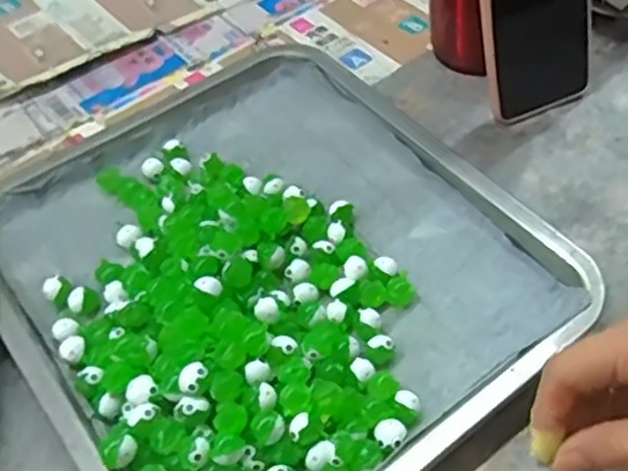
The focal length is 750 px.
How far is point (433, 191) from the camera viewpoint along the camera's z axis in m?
0.460

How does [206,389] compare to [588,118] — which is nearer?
[206,389]

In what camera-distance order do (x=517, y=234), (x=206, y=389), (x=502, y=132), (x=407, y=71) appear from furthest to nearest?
1. (x=407, y=71)
2. (x=502, y=132)
3. (x=517, y=234)
4. (x=206, y=389)

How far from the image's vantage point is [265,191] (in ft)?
1.534

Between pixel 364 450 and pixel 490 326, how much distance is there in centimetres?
9.7

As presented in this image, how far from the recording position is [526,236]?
0.408 metres

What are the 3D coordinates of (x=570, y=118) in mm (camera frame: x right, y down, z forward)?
(175, -80, 490)

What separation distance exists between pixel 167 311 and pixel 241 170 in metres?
0.119

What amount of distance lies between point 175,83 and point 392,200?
19.9 centimetres

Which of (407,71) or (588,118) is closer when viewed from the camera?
(588,118)

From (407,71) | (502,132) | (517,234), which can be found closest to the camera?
(517,234)

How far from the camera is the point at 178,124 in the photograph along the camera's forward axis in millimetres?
522

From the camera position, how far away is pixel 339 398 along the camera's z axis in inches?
14.18

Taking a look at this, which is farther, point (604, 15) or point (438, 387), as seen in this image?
point (604, 15)

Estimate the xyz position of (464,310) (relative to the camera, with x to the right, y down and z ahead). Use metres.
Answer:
(0.083, 0.041, 0.403)

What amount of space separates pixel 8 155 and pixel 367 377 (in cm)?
30.6

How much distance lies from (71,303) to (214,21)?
0.276 metres

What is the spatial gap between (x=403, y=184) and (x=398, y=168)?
13 mm

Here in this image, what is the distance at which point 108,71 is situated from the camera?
0.583 metres

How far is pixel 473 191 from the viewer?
0.431m

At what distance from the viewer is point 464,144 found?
481mm

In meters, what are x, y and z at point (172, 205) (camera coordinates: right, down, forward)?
(-0.082, -0.018, 0.470)

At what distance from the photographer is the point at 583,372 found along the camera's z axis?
27.3 cm
